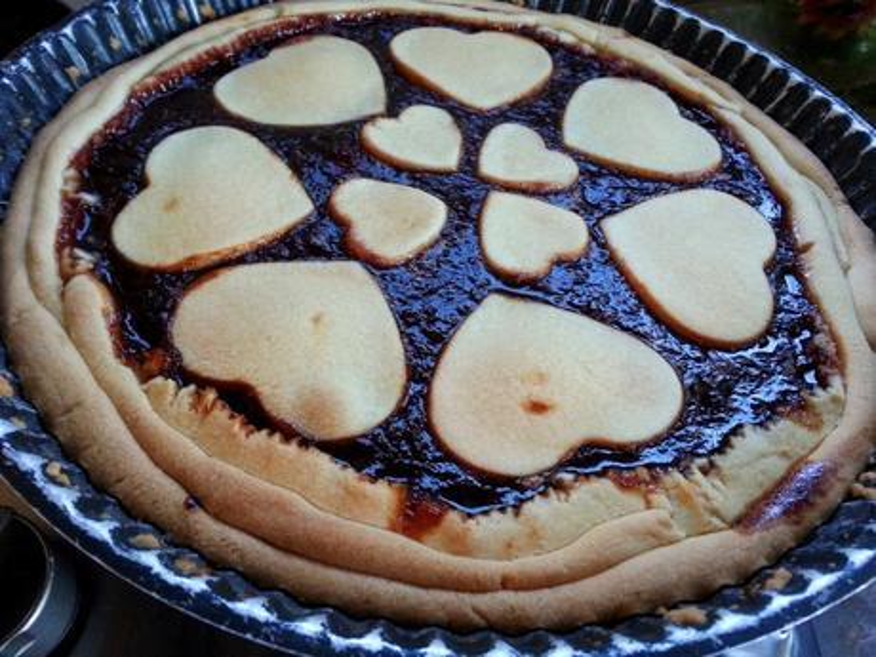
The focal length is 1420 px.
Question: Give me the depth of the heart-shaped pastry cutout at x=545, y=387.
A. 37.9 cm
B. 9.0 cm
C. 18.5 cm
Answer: A

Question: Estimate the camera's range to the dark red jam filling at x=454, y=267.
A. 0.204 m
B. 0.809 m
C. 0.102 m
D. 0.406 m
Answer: D

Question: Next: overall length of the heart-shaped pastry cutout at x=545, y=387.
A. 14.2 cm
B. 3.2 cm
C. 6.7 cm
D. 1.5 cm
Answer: C

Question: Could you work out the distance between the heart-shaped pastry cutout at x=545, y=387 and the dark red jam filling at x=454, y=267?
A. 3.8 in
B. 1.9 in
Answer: B

